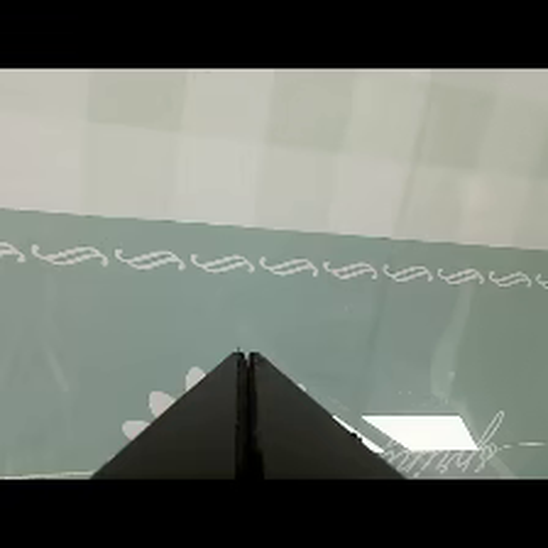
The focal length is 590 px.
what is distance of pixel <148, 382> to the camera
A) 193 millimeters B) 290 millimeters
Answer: B
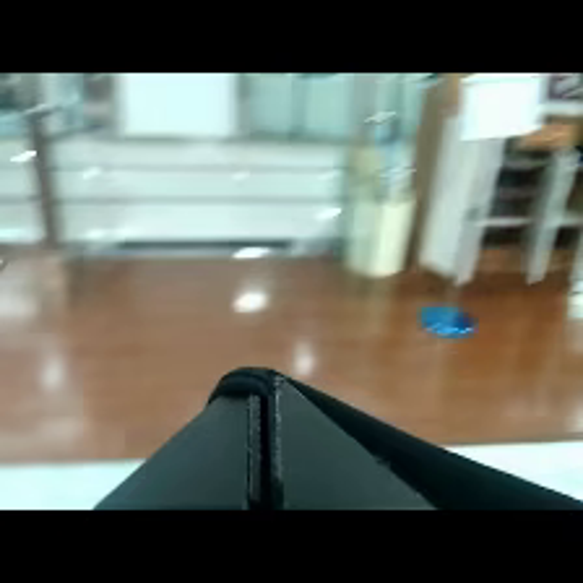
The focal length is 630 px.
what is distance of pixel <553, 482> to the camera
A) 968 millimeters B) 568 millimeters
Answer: A
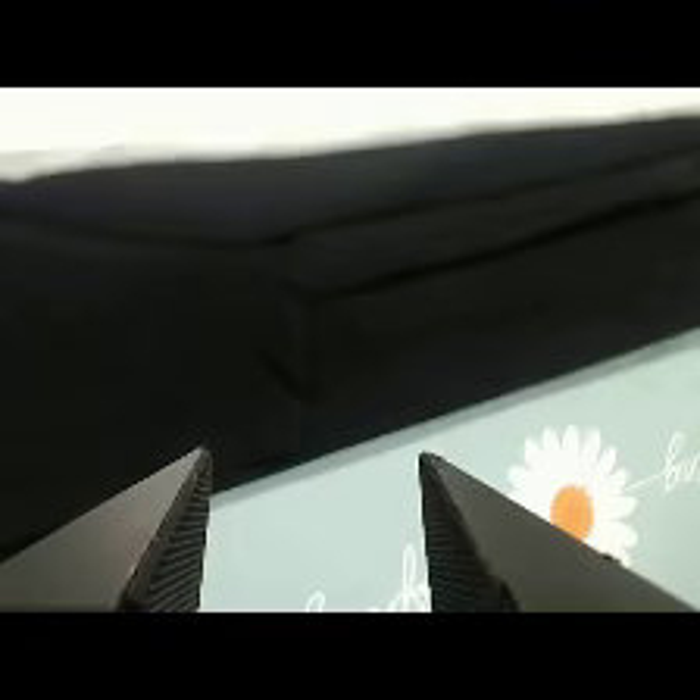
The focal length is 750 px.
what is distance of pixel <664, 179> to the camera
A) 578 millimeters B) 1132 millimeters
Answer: A
